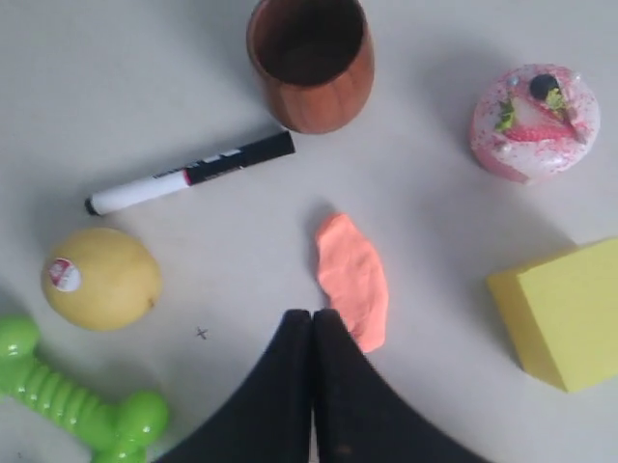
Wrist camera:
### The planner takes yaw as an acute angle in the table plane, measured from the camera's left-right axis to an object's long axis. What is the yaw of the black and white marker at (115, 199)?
~17°

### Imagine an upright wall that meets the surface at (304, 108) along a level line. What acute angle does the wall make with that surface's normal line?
~85°

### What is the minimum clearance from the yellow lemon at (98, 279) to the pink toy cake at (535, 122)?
~20.3 cm

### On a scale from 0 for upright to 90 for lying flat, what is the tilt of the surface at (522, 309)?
~0°

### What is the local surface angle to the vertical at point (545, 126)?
~70°

